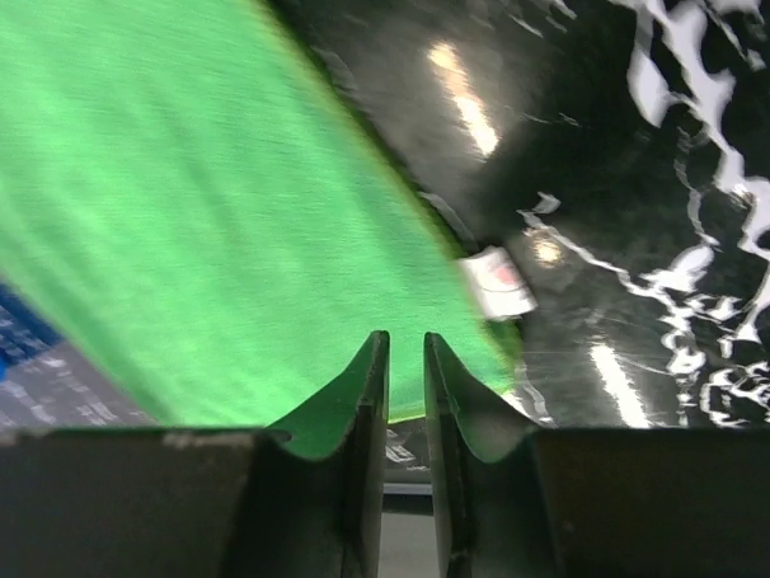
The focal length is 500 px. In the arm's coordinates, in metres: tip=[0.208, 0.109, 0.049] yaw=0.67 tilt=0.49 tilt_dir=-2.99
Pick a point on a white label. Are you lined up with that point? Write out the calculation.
White label: pixel (503, 297)
Going straight down, the gripper lands at: (446, 283)
Gap right in the image ~ 0.020 m
Gap up in the image ~ -0.003 m
Image right, in the arm's axes = (cos(yaw), sin(yaw)) = (cos(0.67), sin(0.67)) = (0.784, 0.621)
Image up, in the arm's axes = (-sin(yaw), cos(yaw)) = (-0.621, 0.784)
Move = gap right * image right + gap up * image up = 0.020 * (0.784, 0.621) + (-0.003) * (-0.621, 0.784) = (0.018, 0.010) m
Target = tip + move = (0.208, 0.109) + (0.018, 0.010) = (0.226, 0.119) m
Length of the move = sqrt(0.018**2 + 0.010**2) = 0.021 m
Lined up (within 0.02 m)? 0.021 >= 0.02, so no
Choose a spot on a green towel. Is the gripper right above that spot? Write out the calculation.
Green towel: pixel (207, 222)
Going straight down, the gripper lands at: (446, 283)
Gap right in the image ~ -0.103 m
Gap up in the image ~ 0.002 m
Image right, in the arm's axes = (cos(yaw), sin(yaw)) = (cos(0.67), sin(0.67)) = (0.784, 0.621)
Image up, in the arm's axes = (-sin(yaw), cos(yaw)) = (-0.621, 0.784)
Move = gap right * image right + gap up * image up = -0.103 * (0.784, 0.621) + 0.002 * (-0.621, 0.784) = (-0.082, -0.062) m
Target = tip + move = (0.208, 0.109) + (-0.082, -0.062) = (0.126, 0.047) m
Length of the move = sqrt((-0.082)**2 + (-0.062)**2) = 0.103 m
Lined up (within 0.02 m)? 0.103 >= 0.02, so no
